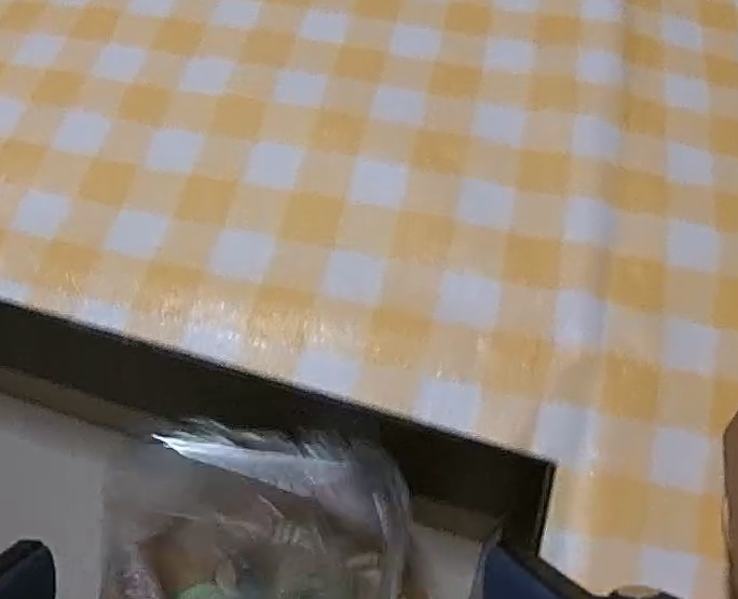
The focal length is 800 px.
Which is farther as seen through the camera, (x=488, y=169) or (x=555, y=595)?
(x=488, y=169)

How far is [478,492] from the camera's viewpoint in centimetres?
19.4

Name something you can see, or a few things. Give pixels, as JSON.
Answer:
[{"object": "clear plastic case", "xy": [259, 555]}]

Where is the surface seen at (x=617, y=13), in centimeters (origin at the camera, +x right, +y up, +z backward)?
(11.1, 12.6, -32.8)

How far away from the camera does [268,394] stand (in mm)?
176

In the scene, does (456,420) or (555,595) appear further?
(456,420)

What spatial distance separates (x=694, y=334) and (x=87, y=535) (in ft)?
0.670

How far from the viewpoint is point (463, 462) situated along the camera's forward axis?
180 millimetres

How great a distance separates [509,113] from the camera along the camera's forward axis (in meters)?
0.302

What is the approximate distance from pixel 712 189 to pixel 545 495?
0.173m

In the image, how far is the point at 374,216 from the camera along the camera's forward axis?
27.9 centimetres

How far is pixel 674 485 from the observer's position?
0.233m

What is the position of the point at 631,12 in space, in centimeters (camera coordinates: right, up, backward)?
(11.9, 12.8, -33.0)

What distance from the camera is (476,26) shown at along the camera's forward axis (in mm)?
325

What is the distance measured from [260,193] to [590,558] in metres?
0.166

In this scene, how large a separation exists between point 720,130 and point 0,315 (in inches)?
10.64

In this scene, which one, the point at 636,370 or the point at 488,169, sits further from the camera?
the point at 488,169

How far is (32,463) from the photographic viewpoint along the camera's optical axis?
22.6 cm
